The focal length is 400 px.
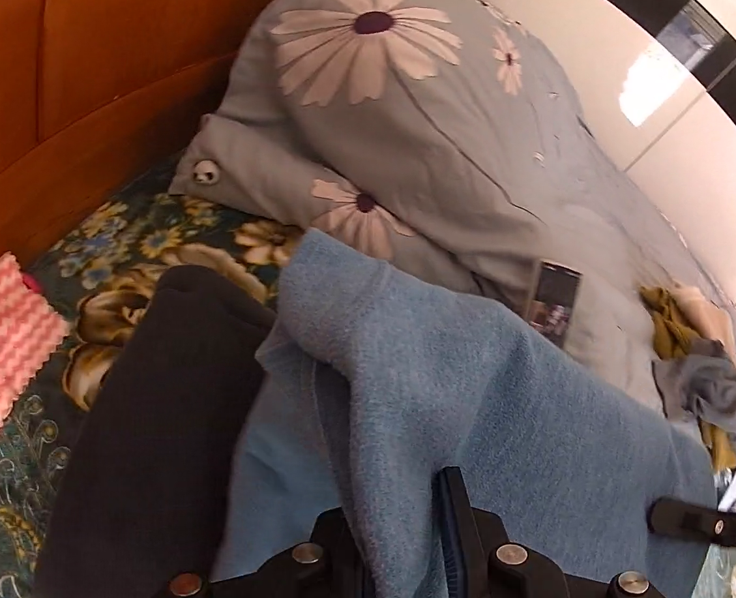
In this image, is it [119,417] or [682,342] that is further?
[682,342]

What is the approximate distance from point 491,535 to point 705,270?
1567 millimetres

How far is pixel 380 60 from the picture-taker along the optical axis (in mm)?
360

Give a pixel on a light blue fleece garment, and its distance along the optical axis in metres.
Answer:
[462,381], 0.124 metres

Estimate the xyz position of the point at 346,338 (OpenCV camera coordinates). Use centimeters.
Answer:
(-0.6, 1.1, 11.0)

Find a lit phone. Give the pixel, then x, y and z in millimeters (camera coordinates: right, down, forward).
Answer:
(556, 302), at (206, -1, 408)

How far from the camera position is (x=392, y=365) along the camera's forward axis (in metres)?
0.111

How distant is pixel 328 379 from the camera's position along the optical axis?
113mm

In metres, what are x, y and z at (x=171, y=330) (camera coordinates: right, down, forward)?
(-0.107, 0.014, 0.199)

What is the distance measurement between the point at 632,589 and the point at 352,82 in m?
0.430

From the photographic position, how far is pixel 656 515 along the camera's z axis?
12.4 cm

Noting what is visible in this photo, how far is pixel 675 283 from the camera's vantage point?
84.7cm

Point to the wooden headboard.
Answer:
[70, 42]

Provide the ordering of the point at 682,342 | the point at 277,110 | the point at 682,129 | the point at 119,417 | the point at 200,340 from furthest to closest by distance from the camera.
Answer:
1. the point at 682,129
2. the point at 682,342
3. the point at 277,110
4. the point at 200,340
5. the point at 119,417

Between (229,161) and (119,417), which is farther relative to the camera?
(229,161)

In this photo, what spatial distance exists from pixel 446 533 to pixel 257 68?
0.463 meters

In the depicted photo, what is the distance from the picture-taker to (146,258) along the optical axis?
359mm

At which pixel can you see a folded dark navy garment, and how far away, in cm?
(155,433), 16.4 cm

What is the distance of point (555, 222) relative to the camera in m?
0.669

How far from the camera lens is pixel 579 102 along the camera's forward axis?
1.127 metres

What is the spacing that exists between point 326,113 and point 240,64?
0.408 feet
